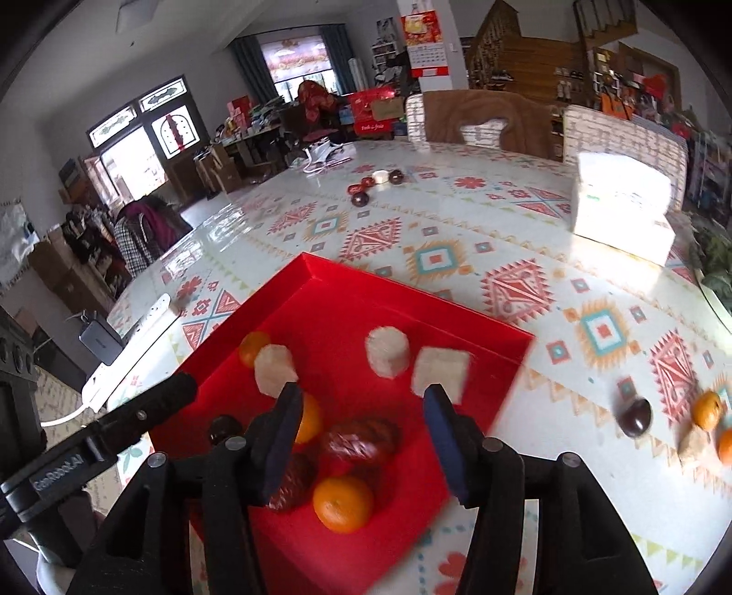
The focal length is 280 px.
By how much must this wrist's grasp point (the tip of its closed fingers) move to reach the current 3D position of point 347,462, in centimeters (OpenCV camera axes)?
(-1.0, 5.8, 3.5)

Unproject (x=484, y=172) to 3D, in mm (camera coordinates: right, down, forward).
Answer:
(215, -250, 411)

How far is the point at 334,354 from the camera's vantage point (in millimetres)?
227

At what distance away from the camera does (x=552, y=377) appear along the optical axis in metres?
0.165

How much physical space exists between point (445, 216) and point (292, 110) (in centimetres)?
346.9

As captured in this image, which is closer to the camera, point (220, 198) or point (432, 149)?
point (432, 149)

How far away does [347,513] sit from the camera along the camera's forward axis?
120 millimetres

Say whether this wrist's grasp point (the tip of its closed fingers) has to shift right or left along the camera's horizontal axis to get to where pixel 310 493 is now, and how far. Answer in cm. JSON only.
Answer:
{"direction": "left", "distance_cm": 3.4}

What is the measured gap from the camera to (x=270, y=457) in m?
0.073

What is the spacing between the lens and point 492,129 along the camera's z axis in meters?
0.605

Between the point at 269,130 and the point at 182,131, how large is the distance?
209.1cm

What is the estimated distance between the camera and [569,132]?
46.7 centimetres

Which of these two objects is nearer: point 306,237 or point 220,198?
point 306,237

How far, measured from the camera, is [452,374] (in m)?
0.157

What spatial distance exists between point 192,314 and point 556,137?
3.056 feet

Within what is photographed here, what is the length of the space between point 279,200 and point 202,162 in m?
4.194

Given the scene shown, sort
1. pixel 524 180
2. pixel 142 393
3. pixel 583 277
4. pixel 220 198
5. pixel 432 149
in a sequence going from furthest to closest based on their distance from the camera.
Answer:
pixel 220 198
pixel 432 149
pixel 524 180
pixel 583 277
pixel 142 393

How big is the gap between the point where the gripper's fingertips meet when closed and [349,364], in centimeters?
8.9

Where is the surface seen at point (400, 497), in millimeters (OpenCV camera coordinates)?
(24, 108, 142)

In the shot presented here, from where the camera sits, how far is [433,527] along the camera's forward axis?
0.411 feet

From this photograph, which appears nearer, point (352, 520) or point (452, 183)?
point (352, 520)

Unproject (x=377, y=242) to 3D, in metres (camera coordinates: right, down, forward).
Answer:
(0.019, -0.087, 0.327)

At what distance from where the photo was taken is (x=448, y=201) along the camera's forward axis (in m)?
0.361

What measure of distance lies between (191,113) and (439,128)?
492.8cm

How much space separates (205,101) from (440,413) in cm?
558.6

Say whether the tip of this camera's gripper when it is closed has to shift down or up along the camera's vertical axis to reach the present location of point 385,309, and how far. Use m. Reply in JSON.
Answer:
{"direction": "up", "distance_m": 0.042}

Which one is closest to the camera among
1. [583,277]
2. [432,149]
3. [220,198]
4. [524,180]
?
[583,277]
